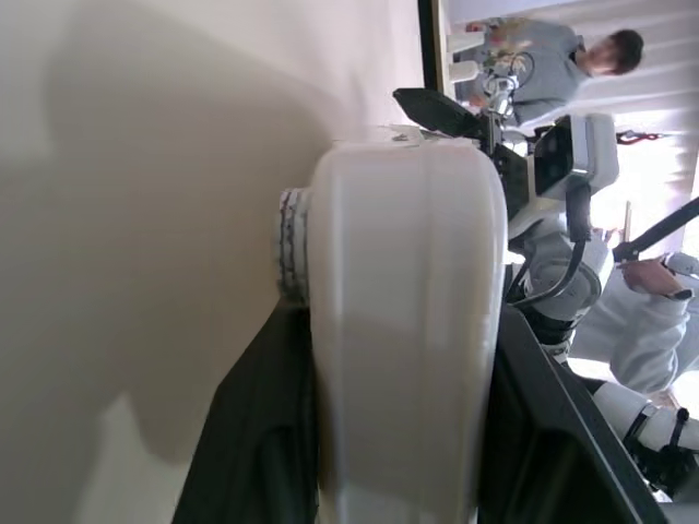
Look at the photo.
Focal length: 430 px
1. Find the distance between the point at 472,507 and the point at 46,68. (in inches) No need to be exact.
The actual distance between the point at 472,507 and the point at 46,68 is close to 4 inches.
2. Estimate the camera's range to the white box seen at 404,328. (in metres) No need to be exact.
Measured from the camera, the white box seen at 404,328 is 0.06 metres away.
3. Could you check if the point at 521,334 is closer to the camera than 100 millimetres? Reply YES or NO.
YES
